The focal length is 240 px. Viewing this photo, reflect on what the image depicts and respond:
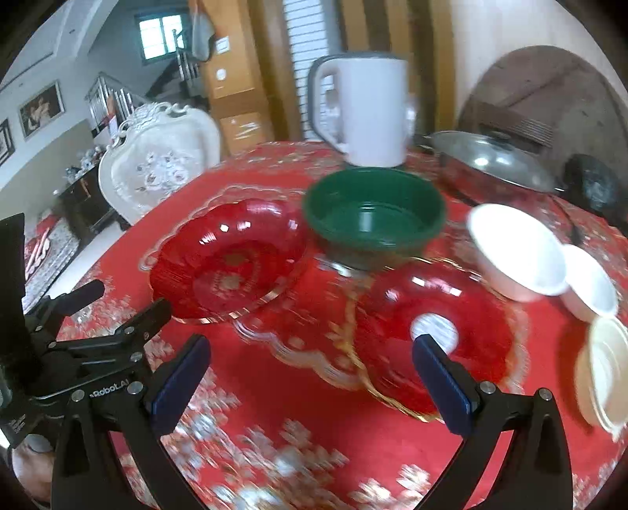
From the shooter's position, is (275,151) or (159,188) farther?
(159,188)

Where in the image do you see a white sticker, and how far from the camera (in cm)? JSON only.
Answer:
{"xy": [431, 325], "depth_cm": 20.7}

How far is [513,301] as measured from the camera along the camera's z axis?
0.204 metres

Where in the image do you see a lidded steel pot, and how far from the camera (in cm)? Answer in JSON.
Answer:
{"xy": [494, 165], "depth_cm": 36.1}

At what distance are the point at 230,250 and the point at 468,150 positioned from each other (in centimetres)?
49.0

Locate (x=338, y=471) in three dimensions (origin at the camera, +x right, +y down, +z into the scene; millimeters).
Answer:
(21, 152, 133)

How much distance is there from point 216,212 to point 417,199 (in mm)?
278

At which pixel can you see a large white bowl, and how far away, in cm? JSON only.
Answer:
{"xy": [518, 251], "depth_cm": 23.5}

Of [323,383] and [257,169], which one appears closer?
[323,383]

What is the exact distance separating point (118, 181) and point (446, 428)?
39.69 inches

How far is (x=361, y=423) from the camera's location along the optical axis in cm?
15.9

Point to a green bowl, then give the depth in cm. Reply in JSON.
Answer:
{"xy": [373, 212], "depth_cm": 33.4}

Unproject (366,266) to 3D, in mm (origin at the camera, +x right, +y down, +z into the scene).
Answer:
(61, -1, 258)

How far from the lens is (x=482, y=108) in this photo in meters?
0.539

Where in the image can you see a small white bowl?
[588,286]

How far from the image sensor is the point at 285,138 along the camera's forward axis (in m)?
1.058

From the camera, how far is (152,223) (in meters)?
0.439

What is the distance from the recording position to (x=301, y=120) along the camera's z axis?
0.997 m

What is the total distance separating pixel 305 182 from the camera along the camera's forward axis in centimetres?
44.3

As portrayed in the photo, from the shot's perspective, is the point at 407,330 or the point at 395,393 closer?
the point at 395,393

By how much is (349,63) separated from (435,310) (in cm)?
38.5

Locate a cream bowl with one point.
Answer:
(604, 372)

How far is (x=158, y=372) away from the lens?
0.073m
